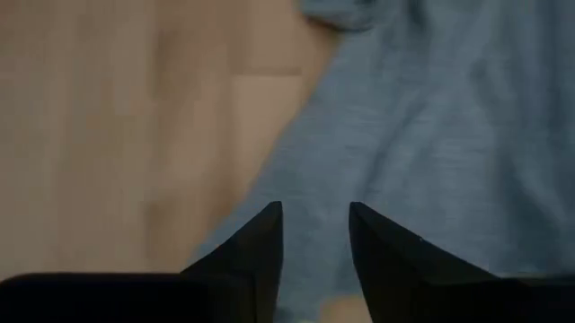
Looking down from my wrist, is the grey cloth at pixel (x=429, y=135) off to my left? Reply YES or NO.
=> NO
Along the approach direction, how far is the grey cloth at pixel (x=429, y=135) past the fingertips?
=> Estimated 0.091 m.
